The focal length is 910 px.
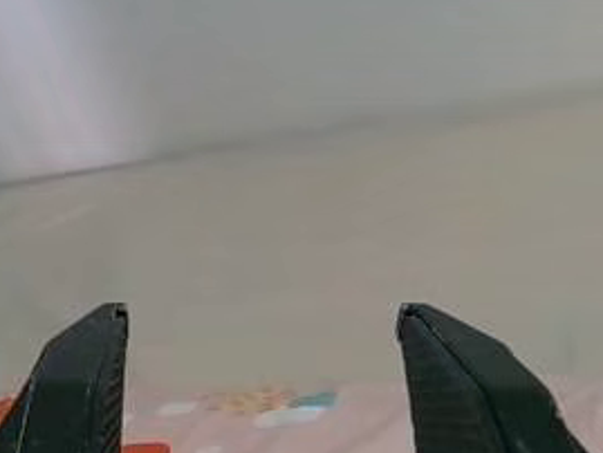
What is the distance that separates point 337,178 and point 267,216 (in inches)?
3.10

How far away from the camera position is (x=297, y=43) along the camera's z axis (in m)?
0.935

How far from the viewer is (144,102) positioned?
1.003m

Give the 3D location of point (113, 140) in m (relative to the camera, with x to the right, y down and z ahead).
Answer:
(-0.220, -0.100, 1.040)

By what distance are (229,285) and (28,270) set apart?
9.91 inches

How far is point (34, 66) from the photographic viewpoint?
0.998 m

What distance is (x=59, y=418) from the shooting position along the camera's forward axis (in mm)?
80

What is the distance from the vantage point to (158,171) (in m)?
1.010

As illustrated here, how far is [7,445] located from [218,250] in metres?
0.777

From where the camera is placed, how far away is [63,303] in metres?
0.858

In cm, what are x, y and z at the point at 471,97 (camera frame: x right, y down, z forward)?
(16.6, -12.8, 94.1)

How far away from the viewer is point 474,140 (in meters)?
0.887

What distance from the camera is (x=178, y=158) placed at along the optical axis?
1.021 metres

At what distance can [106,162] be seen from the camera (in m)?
1.060

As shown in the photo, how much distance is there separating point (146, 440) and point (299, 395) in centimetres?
8.4

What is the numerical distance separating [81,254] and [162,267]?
4.45 inches

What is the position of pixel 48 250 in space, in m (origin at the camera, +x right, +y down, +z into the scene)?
(-0.270, 0.026, 0.944)
